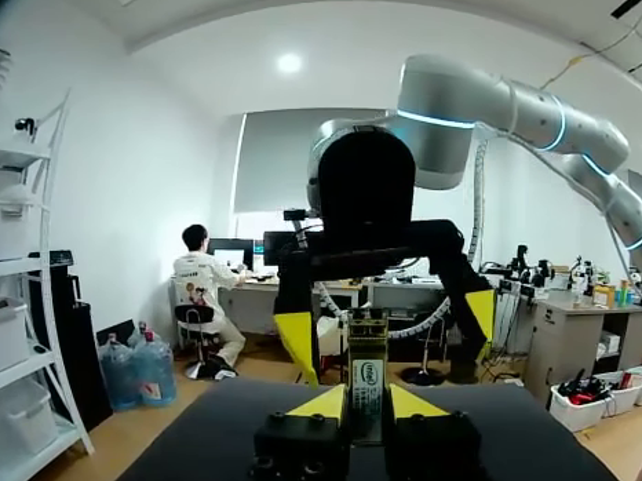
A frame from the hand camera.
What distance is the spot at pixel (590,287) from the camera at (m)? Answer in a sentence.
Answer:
The camera depth at the spot at pixel (590,287) is 1.87 m.
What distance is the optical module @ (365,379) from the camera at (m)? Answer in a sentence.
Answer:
The camera depth at the optical module @ (365,379) is 0.10 m.
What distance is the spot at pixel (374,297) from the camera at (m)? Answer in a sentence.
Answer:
The camera depth at the spot at pixel (374,297) is 2.59 m.
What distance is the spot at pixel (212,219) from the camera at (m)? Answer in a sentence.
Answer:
The camera depth at the spot at pixel (212,219) is 3.17 m.
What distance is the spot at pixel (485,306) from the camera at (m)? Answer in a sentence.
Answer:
The camera depth at the spot at pixel (485,306) is 0.14 m.
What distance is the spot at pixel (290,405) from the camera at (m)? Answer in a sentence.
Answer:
The camera depth at the spot at pixel (290,405) is 0.47 m.
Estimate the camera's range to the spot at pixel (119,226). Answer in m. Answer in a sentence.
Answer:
From the lens, the spot at pixel (119,226) is about 1.88 m away.
